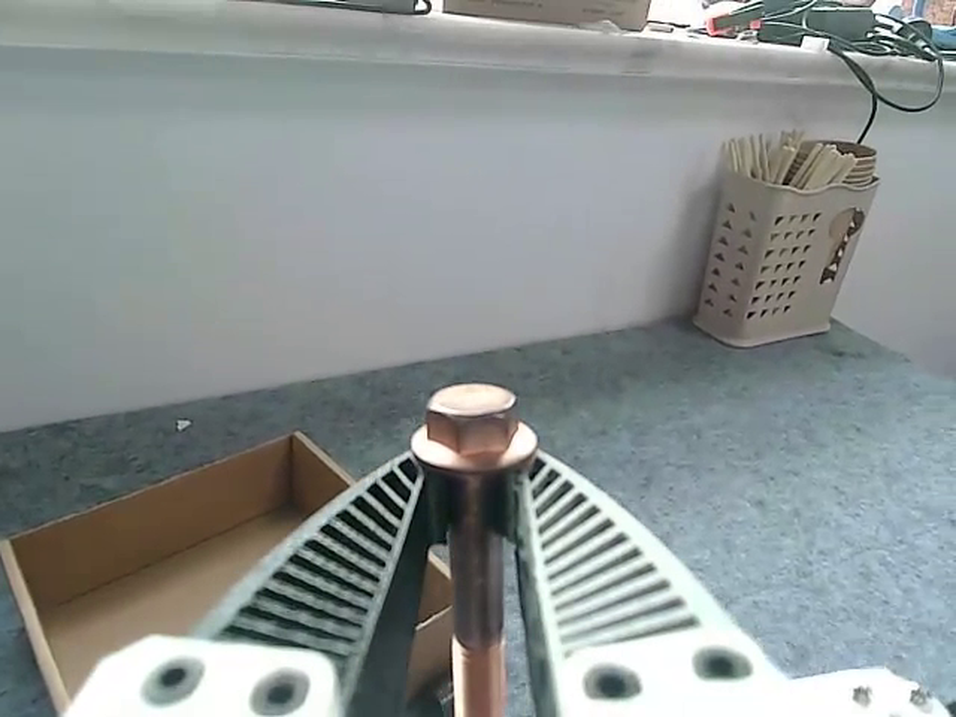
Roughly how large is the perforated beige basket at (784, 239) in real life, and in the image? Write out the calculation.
Actual span ≈ 16.0 cm
Edge pixels: (767, 343), (799, 189)
Span in pixels = √((799 - 767)² + (343 - 189)²) = 157 px
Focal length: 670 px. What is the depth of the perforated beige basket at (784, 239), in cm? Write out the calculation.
Depth = focal length · actual span / span in pixels = 670 · 16.0 / 157 = 68.3 cm
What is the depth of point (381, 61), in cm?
42.8
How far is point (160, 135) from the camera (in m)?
0.41
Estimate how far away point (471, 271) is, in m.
0.56
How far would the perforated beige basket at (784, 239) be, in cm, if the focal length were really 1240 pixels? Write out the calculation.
Depth = focal length · actual span / span in pixels = 1240 · 16.0 / 157 = 126.4 cm
